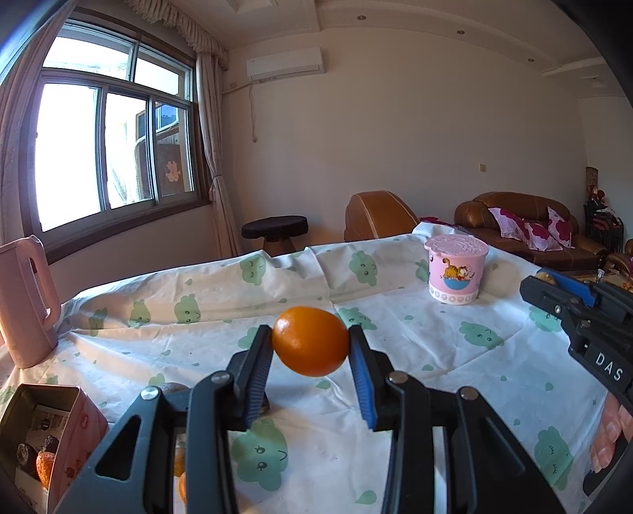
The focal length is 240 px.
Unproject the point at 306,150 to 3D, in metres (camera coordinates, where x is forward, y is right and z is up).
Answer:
(2.230, -0.032, 1.208)

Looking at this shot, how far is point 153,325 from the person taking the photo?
1.013 feet

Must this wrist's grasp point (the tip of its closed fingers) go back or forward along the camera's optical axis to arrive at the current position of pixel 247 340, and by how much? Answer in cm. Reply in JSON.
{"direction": "forward", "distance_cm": 15.9}

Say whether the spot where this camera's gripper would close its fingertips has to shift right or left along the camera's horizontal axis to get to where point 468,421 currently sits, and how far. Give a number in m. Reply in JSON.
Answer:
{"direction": "right", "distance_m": 0.048}

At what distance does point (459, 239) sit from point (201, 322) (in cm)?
41.8

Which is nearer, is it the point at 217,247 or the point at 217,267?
the point at 217,267

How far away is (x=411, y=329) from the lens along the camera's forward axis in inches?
10.84

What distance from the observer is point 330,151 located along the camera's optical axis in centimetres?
221.0

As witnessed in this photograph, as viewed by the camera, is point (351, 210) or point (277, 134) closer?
point (351, 210)

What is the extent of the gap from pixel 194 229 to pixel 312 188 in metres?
1.23

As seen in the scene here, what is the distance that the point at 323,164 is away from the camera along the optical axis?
2265 millimetres

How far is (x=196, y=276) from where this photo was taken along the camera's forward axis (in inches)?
14.36

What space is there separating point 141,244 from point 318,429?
1609 millimetres

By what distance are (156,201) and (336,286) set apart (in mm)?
1768

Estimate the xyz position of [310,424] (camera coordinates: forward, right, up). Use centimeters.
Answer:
(17.0, 0.1, -12.6)

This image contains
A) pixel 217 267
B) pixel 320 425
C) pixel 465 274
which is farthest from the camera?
pixel 217 267

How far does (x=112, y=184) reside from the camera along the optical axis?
109.8 cm

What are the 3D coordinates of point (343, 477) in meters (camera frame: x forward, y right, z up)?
(0.120, 0.024, -0.142)

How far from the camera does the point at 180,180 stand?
1892 millimetres

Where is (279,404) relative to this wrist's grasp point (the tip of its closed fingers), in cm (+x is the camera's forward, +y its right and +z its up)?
(6.1, -2.7, -8.5)

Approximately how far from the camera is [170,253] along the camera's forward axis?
159.1 centimetres

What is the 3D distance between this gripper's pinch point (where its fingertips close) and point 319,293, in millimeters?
229

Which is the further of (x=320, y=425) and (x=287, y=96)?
(x=287, y=96)

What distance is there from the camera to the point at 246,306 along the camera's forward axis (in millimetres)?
344

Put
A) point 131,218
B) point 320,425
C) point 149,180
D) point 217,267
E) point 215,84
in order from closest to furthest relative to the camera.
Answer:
point 320,425 → point 217,267 → point 131,218 → point 149,180 → point 215,84

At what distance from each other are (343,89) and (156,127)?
1805 millimetres
